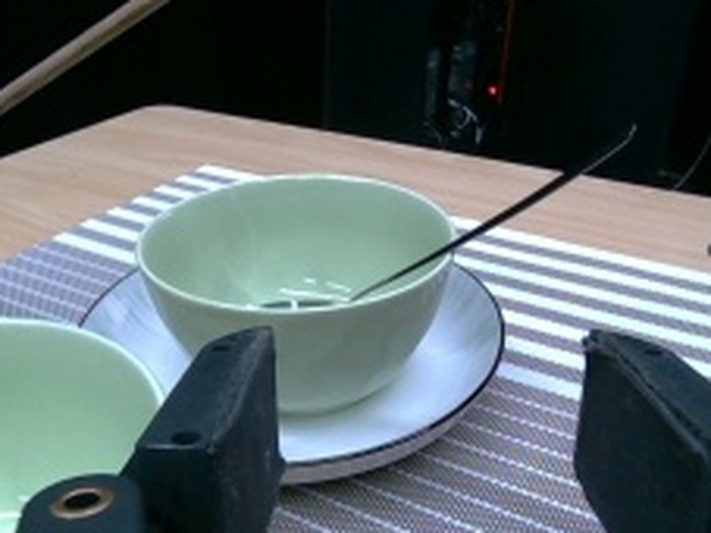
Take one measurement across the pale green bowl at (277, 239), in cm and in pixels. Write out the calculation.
True size ~ 10.1 cm
Edges: (151, 294), (443, 294)
Size in pixels = 443 - 151 = 292 px
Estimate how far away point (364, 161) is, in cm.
53.6
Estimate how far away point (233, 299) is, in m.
0.31
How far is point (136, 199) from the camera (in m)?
0.48
